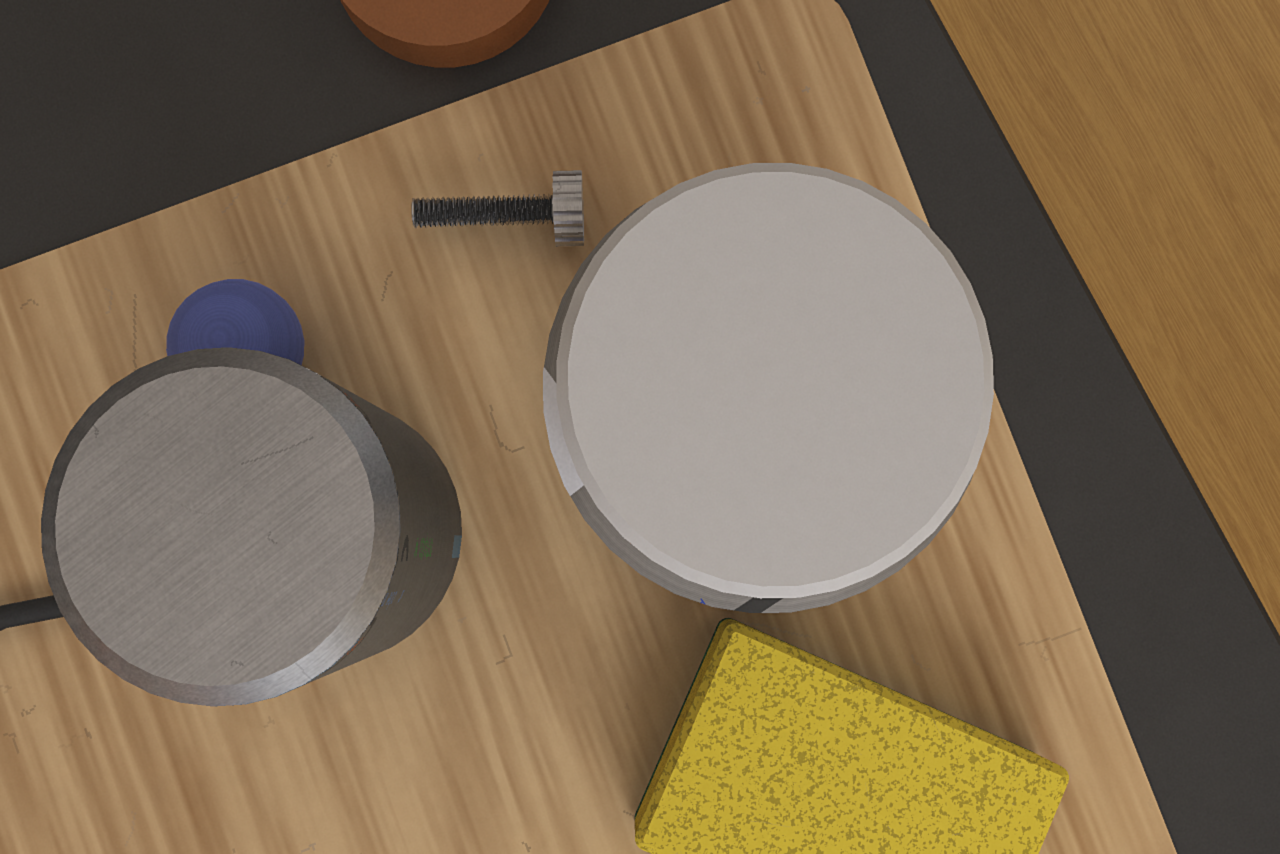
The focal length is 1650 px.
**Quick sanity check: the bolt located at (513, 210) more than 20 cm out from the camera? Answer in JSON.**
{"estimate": true}

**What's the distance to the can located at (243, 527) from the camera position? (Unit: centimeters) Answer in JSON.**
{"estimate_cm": 30.0}

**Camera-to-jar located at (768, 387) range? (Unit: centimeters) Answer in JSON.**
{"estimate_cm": 27.2}

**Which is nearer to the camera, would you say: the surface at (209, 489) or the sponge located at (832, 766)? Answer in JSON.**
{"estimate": "surface at (209, 489)"}

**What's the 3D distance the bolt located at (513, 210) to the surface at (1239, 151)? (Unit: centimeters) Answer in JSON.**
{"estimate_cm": 107.6}

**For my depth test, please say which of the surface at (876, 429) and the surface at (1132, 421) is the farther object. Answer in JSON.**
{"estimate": "surface at (1132, 421)"}

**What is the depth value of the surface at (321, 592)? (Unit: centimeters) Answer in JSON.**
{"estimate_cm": 29.9}

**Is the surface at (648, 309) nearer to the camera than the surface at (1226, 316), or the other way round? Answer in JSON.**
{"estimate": "surface at (648, 309)"}

